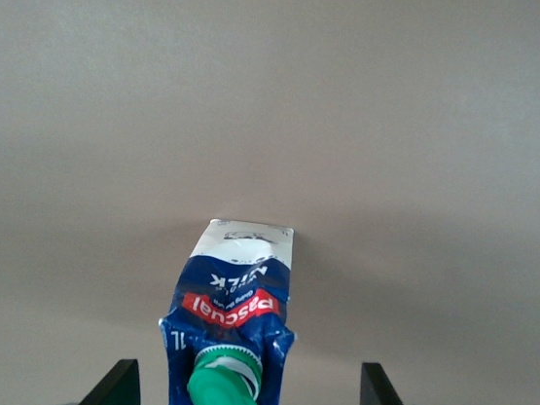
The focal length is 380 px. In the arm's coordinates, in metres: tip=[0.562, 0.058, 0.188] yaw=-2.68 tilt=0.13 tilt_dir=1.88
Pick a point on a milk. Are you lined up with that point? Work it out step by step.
Milk: pixel (226, 330)
Spot straight below the gripper: (253, 371)
Offset right in the image ≈ -0.013 m
Offset up in the image ≈ 0.011 m
Image right, in the arm's axes = (cos(yaw), sin(yaw)) = (cos(-2.68), sin(-2.68)) = (-0.895, -0.445)
Image up, in the arm's axes = (-sin(yaw), cos(yaw)) = (0.445, -0.895)
Move = offset right × image right + offset up × image up = -0.013 × (-0.895, -0.445) + 0.011 × (0.445, -0.895) = (0.017, -0.004) m
New position = tip + move = (0.562, 0.058) + (0.017, -0.004) = (0.579, 0.054) m
Length of the move = √(0.017² + (-0.004)²) = 0.017 m
Lined up (within 0.02 m)? 0.017 < 0.02, so yes
